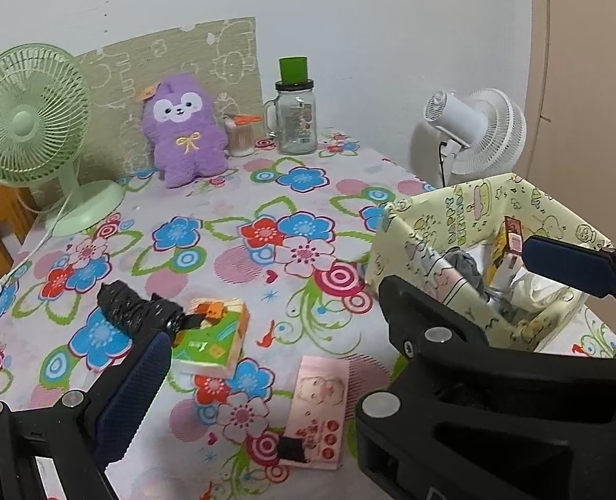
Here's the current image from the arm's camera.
Of the surface at x=349, y=324 and the surface at x=369, y=427, the lower depth value goes to the surface at x=369, y=427.
Looking through the camera, the surface at x=499, y=319 is about 0.157 m away.
Along the camera's viewing axis, the surface at x=487, y=45 is 0.772 m out.
The surface at x=281, y=271 has a depth from the camera of 0.344 m.
The distance between the lens and the surface at x=125, y=110 is 0.518 m.
Measured point to point, the surface at x=369, y=427 and the surface at x=281, y=271 are 0.293 m apart.
